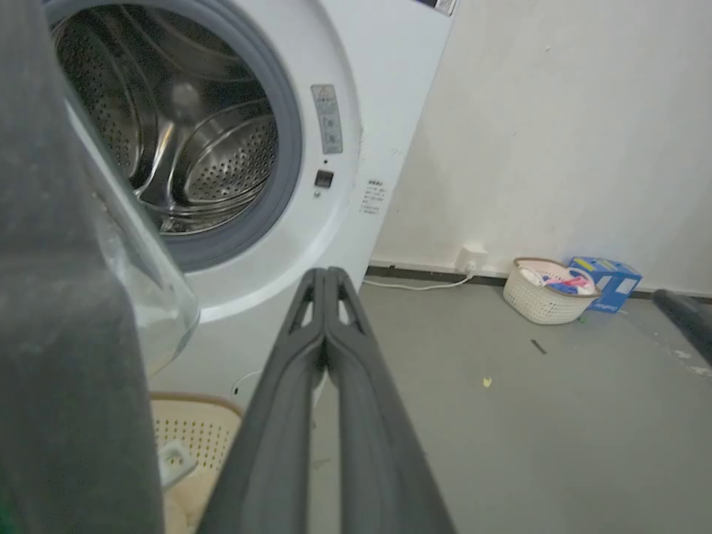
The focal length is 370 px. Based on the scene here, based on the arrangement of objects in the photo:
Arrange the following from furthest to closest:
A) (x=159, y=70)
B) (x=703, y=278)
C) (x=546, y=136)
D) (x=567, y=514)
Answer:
(x=703, y=278) → (x=546, y=136) → (x=567, y=514) → (x=159, y=70)

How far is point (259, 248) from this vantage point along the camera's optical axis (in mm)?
496

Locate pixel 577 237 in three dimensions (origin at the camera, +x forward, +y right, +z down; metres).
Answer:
(1.390, 0.826, -0.110)

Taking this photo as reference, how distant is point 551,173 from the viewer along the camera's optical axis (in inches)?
47.79

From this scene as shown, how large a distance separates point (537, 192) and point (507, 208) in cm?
10.7

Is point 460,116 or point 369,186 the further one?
point 460,116

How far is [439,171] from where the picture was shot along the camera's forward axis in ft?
3.65

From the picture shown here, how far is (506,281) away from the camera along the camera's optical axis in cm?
146.3

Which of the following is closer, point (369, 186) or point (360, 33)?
point (360, 33)

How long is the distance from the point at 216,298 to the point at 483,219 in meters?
1.01

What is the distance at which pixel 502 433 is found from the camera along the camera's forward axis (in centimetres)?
85.2

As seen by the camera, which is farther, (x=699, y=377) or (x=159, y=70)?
(x=699, y=377)

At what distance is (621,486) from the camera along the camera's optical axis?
80.9 cm

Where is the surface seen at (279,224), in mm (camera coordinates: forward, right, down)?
(487, -105, -57)

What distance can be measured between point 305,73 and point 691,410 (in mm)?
1472

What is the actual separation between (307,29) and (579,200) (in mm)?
1243

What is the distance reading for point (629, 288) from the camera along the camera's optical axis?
1.39 metres

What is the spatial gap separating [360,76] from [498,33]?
29.47 inches

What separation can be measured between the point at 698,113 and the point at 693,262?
0.70 meters

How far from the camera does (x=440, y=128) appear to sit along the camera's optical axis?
103.4 centimetres

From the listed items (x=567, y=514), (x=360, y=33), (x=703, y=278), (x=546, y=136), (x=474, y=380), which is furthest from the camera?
(x=703, y=278)

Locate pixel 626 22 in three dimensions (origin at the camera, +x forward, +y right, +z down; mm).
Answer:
(973, 740, -669)

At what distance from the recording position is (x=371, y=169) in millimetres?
461
